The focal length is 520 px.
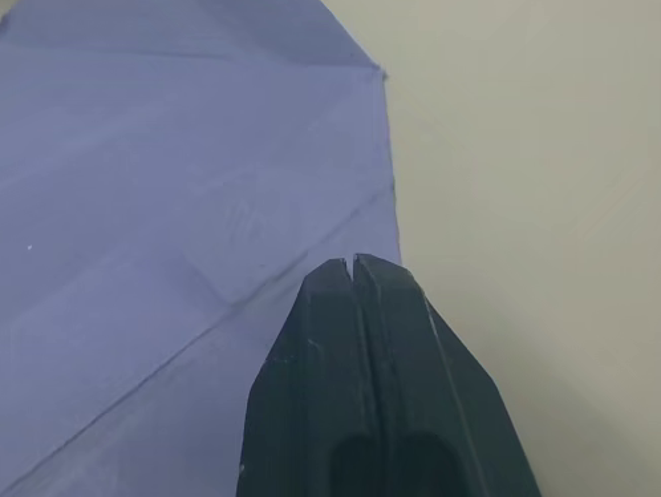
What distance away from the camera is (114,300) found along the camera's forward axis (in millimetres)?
102

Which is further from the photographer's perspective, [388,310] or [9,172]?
[9,172]

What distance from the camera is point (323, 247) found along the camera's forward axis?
0.369ft

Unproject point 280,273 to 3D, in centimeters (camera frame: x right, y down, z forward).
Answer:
(-1.0, 0.5, 10.8)

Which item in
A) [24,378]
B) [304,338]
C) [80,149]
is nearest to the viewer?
[304,338]

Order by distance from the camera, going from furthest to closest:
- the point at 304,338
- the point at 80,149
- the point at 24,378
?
the point at 80,149, the point at 24,378, the point at 304,338

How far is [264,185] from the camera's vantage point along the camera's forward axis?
0.118 meters

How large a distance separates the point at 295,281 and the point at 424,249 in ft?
0.098

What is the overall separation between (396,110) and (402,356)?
0.085 m

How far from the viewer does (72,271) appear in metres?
0.105

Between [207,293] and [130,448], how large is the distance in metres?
0.031

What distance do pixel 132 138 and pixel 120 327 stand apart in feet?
0.166

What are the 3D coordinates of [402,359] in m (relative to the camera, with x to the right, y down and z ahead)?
(0.009, 0.014, 0.065)

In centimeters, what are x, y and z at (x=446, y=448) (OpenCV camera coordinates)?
(1.3, 2.2, 5.8)

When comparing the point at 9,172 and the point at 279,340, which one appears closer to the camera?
the point at 279,340

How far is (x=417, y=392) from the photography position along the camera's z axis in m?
0.062

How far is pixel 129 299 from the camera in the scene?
102 millimetres

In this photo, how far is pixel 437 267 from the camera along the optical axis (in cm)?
11.4

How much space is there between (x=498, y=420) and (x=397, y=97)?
0.096 m

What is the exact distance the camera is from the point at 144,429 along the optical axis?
91 mm

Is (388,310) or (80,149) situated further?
(80,149)

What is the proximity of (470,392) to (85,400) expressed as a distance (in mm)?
67

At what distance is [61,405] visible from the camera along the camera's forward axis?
9.1 centimetres
